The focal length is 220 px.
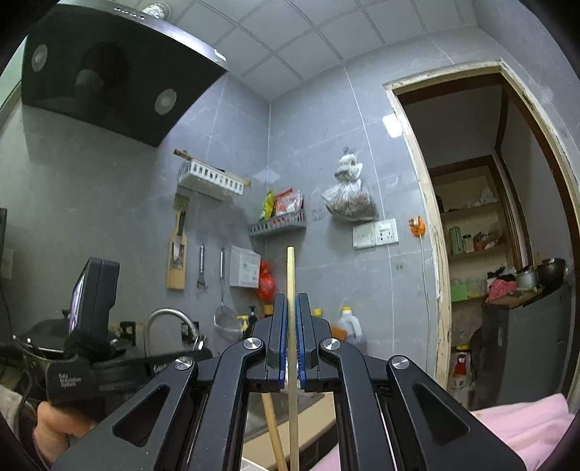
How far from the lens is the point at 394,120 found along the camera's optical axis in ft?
2.56

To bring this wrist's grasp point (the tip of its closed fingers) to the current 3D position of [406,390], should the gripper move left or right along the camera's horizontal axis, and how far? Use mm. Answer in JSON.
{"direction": "right", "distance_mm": 37}

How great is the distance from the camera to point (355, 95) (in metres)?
0.93

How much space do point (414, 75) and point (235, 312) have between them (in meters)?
1.40

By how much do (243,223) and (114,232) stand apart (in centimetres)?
57.6

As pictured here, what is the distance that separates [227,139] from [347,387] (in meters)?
1.15

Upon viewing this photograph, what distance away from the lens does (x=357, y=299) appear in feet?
2.50

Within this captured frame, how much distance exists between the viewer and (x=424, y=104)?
1.25 metres

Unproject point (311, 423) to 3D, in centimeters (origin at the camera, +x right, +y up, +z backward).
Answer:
(5.2, -39.8, -36.8)

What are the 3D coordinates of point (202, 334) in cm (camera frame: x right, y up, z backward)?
(-31.9, -34.5, -73.9)

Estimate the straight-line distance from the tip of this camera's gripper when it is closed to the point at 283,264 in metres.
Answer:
0.88

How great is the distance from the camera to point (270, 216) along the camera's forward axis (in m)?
0.99

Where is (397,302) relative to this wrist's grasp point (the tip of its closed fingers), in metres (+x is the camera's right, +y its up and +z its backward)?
(0.370, -0.168, -0.539)

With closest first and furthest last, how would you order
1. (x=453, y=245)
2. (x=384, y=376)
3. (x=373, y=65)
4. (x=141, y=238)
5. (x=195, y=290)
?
(x=384, y=376) < (x=141, y=238) < (x=195, y=290) < (x=373, y=65) < (x=453, y=245)

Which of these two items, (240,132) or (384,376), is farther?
(240,132)

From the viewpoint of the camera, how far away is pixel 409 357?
1.952 ft

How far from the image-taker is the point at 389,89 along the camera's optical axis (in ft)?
2.66

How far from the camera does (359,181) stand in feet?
2.54

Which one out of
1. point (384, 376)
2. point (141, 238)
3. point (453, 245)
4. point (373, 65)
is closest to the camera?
point (384, 376)

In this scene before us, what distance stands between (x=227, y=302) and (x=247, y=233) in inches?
12.98

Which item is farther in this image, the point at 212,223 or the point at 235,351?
the point at 212,223

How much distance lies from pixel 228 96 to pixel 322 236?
3.128 ft

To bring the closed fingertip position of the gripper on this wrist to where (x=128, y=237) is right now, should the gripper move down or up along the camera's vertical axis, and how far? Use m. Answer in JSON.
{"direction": "up", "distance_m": 0.050}

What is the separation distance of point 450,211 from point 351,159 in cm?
145.3

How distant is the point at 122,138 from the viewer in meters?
0.58

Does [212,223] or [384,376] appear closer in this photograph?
[384,376]

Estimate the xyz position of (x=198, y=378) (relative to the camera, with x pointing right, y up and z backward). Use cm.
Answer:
(-3.2, -4.9, -6.5)
